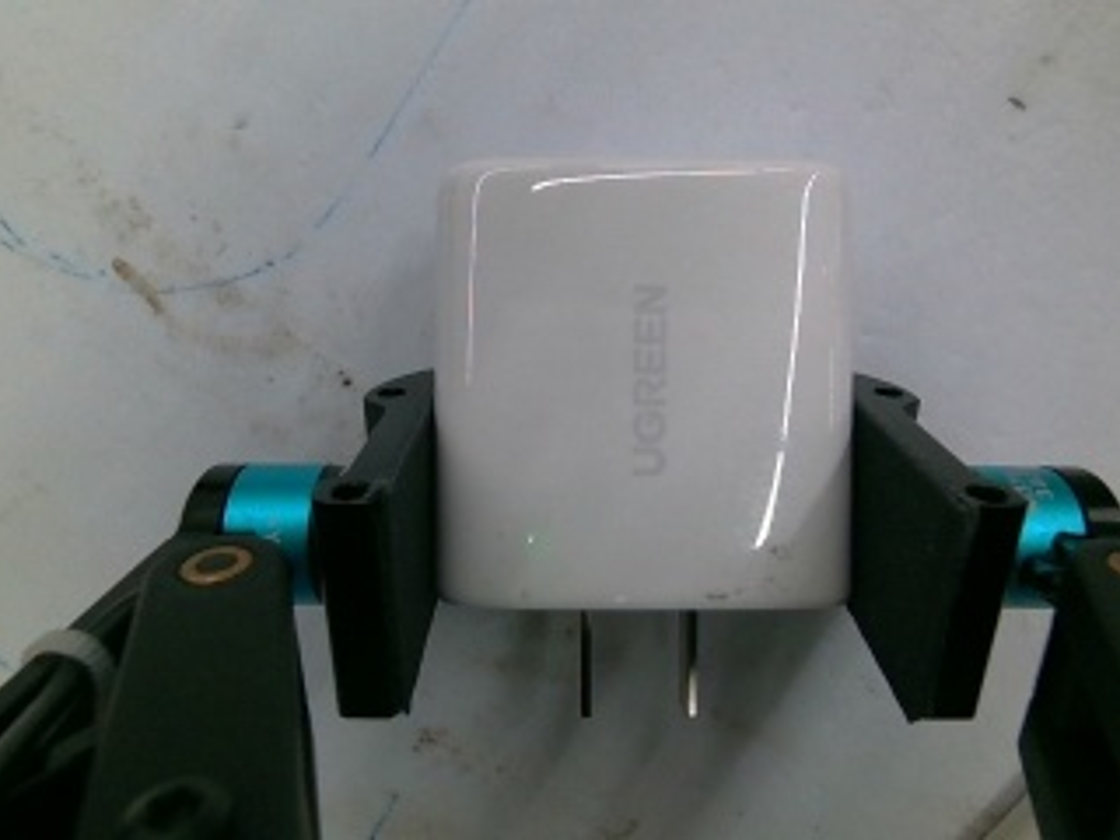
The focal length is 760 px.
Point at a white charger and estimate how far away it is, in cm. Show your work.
Pixel: (642, 365)
Endpoints: (644, 162), (644, 607)
Size in the image = 607 - 162 = 445 px
Actual size ~ 4.3 cm
Distance = focal length * actual size / size in the image = 760 * 4.3 / 445 = 7.3 cm
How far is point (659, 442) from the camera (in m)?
0.073
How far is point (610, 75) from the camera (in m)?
0.110
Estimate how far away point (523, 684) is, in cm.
10.8
